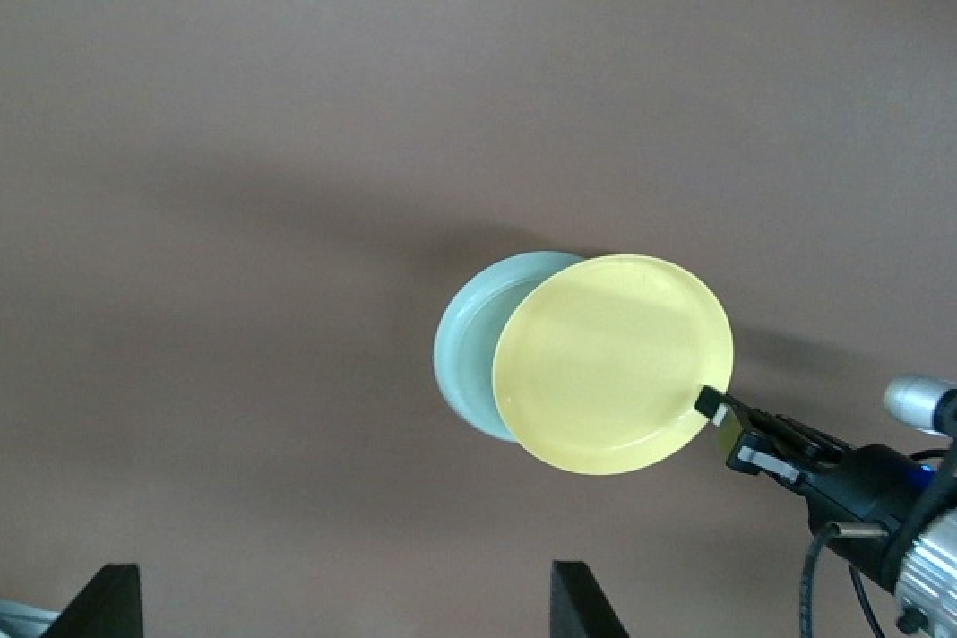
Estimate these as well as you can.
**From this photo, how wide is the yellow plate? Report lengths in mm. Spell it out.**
one hundred eighty-three millimetres

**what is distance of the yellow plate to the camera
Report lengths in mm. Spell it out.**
five hundred thirty-seven millimetres

